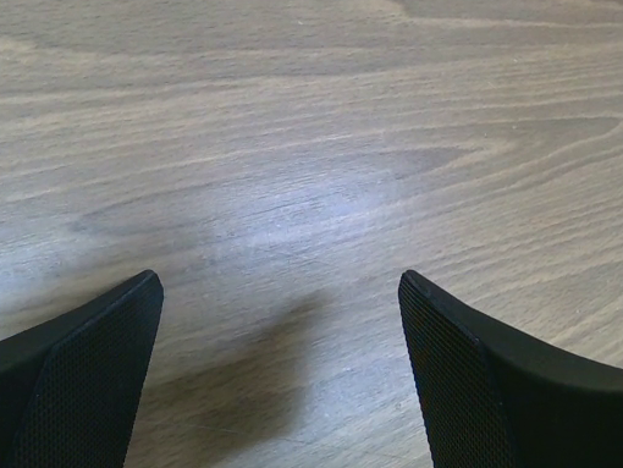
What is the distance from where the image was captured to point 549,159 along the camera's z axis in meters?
0.227

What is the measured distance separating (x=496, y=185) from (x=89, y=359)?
178 millimetres

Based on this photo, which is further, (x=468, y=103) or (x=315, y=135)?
(x=468, y=103)

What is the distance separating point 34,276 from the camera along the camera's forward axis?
0.140 metres

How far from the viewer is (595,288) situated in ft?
0.752

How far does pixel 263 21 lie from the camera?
178mm

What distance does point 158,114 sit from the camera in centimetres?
15.9

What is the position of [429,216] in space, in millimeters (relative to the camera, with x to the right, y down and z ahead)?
(48, -7, 197)

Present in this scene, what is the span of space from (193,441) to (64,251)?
73 millimetres

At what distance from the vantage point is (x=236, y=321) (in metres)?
0.162

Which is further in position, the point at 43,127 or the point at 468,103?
the point at 468,103

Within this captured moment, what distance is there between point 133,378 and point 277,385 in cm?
5.5

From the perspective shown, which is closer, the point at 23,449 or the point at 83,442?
the point at 23,449

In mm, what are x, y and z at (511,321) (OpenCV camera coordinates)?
(86, 38, 208)

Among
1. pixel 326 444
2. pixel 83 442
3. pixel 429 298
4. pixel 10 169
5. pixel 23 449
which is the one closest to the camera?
pixel 23 449

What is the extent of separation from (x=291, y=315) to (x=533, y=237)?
0.395ft

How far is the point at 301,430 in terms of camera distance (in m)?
0.167

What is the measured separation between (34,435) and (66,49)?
12.2 centimetres

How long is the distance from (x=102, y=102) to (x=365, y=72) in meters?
0.102

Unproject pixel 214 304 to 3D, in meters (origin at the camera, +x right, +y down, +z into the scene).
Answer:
(-0.033, 0.024, 0.160)

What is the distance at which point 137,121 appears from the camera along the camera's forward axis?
0.156m

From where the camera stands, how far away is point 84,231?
0.147 meters

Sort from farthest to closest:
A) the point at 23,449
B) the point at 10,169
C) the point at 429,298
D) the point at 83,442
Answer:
the point at 10,169, the point at 429,298, the point at 83,442, the point at 23,449
